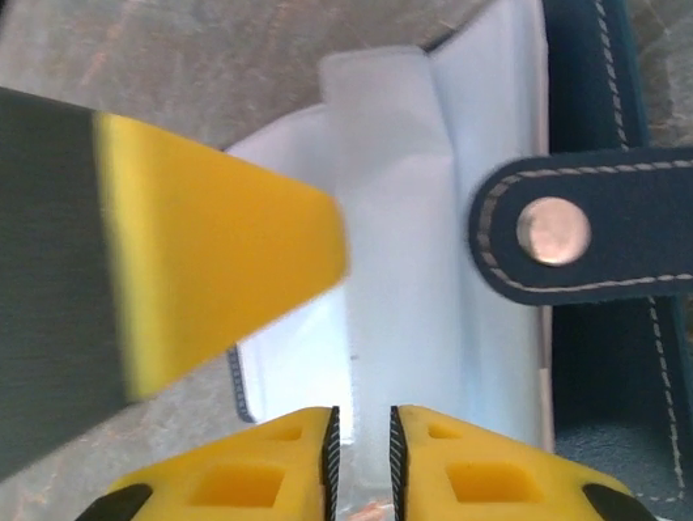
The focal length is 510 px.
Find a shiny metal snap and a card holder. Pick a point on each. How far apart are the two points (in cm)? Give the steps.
Shiny metal snap: at (553, 231), depth ≈ 8.7 cm
Card holder: at (626, 320), depth ≈ 9.8 cm
Difference across the image ≈ 2.5 cm
Depth difference = 9.8 - 8.7 = 1.1 cm
Distance = √(difference across the image² + depth difference²) = √(2.5² + 1.1²) = 2.7 cm
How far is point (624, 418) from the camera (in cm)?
10.1
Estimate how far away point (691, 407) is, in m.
0.10
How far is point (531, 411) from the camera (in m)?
0.10
